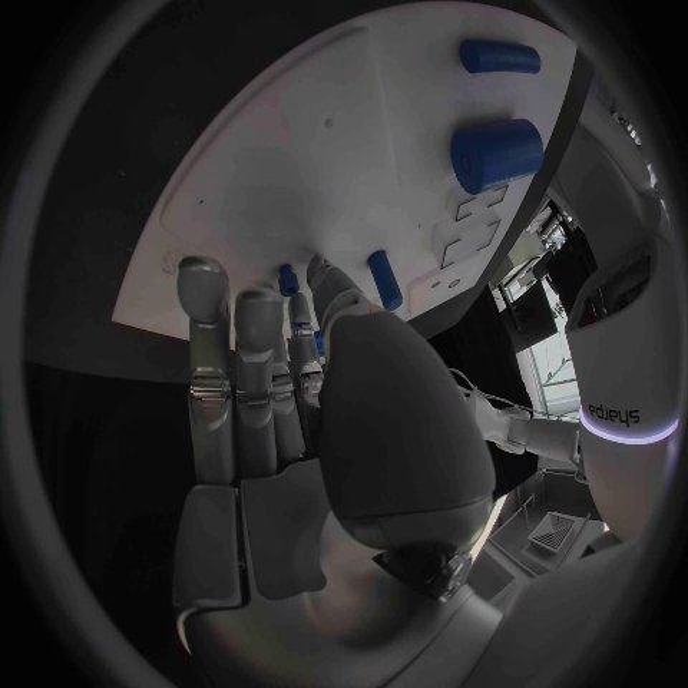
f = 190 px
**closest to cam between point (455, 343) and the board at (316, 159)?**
the board at (316, 159)

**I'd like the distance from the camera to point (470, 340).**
50.5 inches

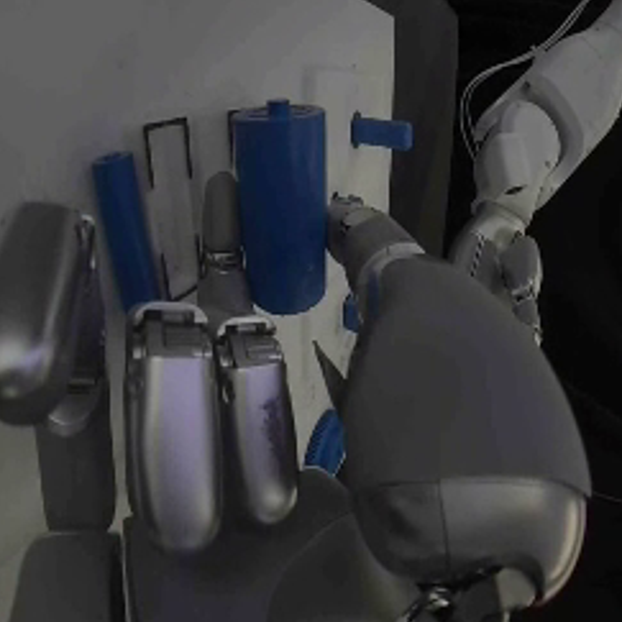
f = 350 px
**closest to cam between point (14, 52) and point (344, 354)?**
point (14, 52)

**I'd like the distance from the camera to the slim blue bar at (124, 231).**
4.0 inches

